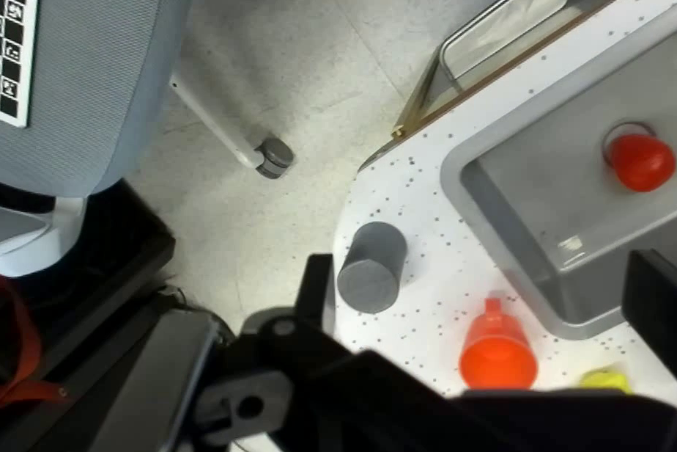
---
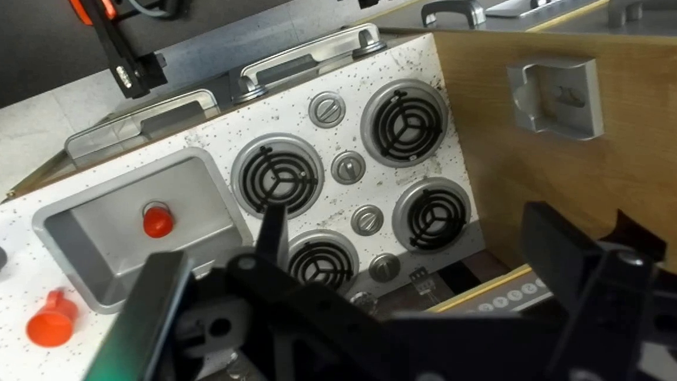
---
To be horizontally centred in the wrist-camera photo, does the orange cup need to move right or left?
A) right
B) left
A
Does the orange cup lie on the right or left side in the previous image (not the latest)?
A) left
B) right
B
